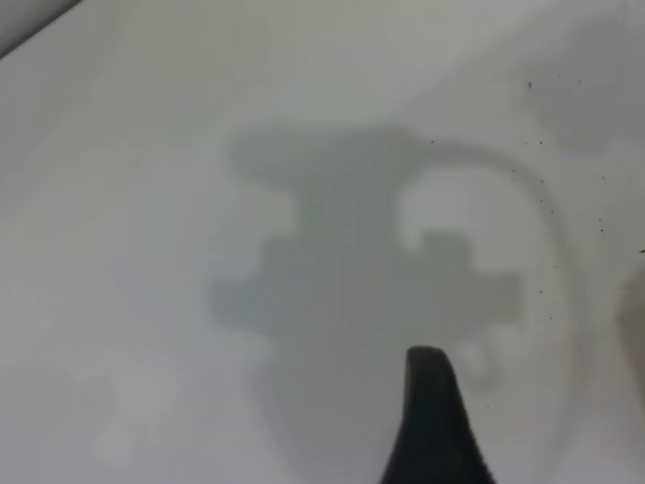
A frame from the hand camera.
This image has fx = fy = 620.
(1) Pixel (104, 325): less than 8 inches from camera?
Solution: No
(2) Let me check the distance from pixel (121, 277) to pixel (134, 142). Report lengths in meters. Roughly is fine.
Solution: 0.07 meters
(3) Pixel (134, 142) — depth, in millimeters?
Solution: 325 millimeters
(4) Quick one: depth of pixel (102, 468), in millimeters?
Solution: 340 millimeters
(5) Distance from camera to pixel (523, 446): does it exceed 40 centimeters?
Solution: No
